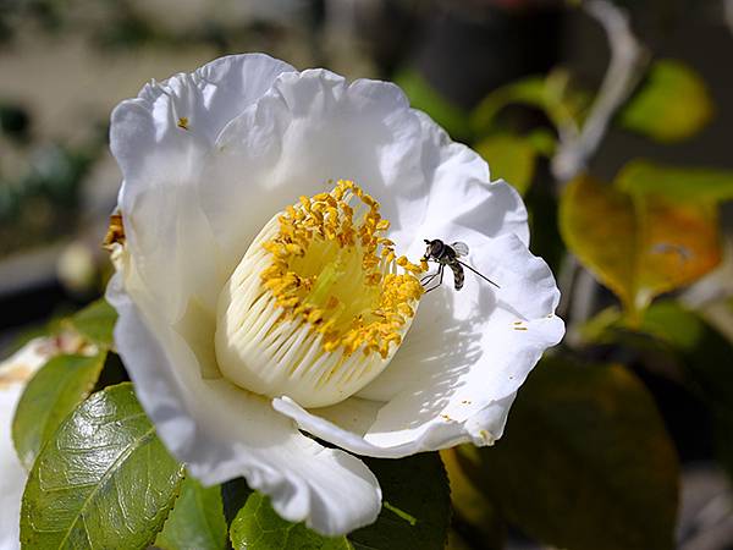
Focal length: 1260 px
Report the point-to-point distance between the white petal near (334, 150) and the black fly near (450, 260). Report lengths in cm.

2.6 cm

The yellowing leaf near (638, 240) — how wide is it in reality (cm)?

3.3 cm

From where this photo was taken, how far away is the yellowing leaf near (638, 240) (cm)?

25.2 cm

